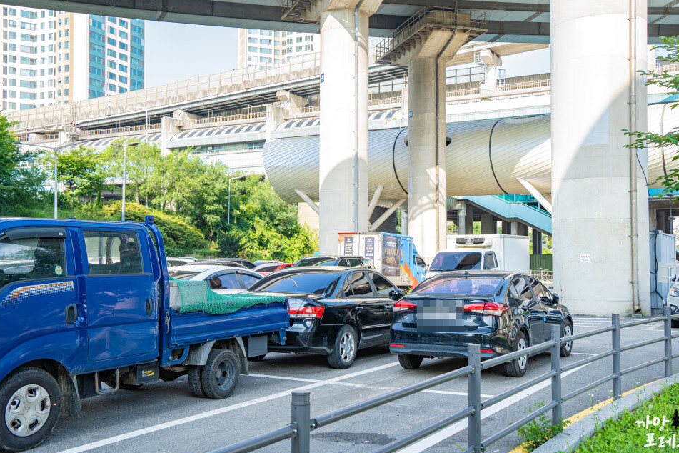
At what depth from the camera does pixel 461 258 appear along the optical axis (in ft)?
69.4

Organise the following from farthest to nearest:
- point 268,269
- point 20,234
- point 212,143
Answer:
point 212,143 > point 268,269 > point 20,234

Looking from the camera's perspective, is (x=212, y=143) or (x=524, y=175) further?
(x=212, y=143)

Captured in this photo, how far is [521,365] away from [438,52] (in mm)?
33595

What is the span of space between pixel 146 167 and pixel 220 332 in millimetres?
54065

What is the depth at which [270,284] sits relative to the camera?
1102cm

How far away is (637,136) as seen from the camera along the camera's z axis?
896 centimetres

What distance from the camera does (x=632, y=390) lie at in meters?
7.58

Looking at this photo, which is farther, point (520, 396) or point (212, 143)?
point (212, 143)

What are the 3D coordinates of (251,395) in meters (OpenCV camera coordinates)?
(-1.13, 2.18, 8.21)

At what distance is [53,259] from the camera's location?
20.3 ft

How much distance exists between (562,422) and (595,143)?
16.9 m

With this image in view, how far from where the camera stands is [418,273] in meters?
28.2

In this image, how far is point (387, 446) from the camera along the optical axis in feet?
11.3

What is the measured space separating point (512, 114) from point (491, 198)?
407 inches

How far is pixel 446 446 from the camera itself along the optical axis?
5930 millimetres

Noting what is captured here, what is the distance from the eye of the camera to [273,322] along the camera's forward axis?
345 inches

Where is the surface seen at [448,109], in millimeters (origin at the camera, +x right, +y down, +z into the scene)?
(12316, -13155, 71182)

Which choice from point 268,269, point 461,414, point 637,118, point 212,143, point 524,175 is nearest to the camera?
point 461,414

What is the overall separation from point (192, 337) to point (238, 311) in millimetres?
902

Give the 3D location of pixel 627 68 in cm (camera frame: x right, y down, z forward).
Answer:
(946, -517, 2066)

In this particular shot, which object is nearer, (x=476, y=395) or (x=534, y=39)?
(x=476, y=395)

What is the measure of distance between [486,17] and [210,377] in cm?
3579
